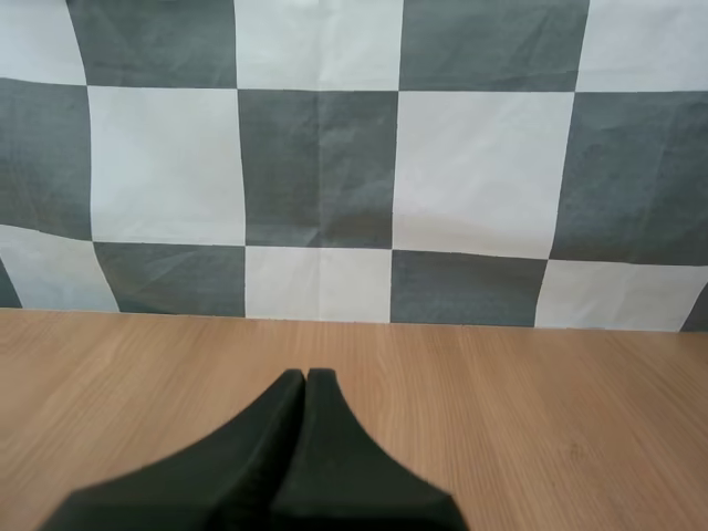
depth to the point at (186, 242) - 45.5 cm.
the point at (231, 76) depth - 41.1 cm.
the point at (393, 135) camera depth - 41.5 cm.
